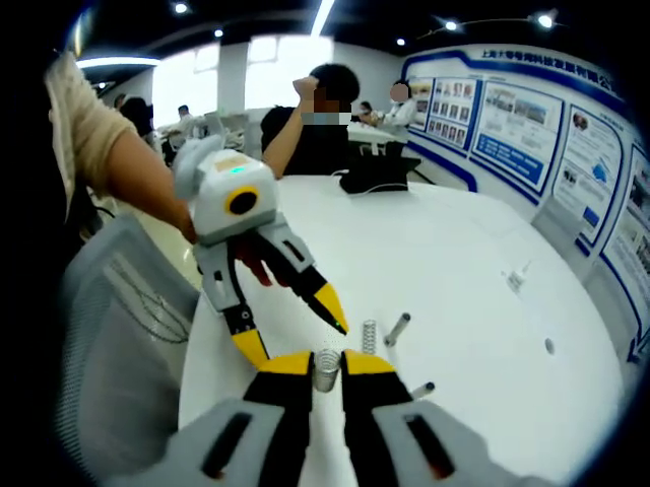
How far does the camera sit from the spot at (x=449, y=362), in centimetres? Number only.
21.7
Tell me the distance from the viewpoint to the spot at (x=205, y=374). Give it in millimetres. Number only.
181
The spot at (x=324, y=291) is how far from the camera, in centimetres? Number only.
18.4
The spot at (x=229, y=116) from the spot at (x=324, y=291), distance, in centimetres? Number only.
470.0
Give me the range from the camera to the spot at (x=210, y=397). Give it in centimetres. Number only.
16.2
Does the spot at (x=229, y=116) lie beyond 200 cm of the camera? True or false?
true
